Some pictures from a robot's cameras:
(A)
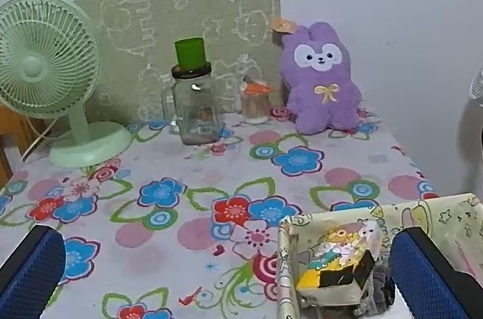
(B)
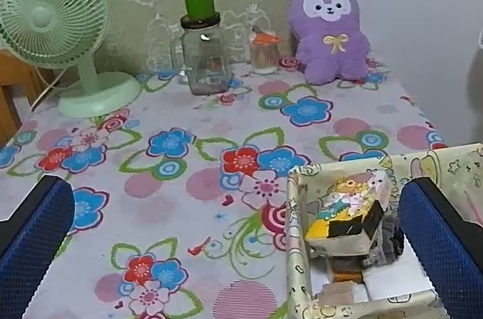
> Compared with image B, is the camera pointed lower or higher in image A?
higher
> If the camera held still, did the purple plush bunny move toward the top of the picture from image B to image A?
no
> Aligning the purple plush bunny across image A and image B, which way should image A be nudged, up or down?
up
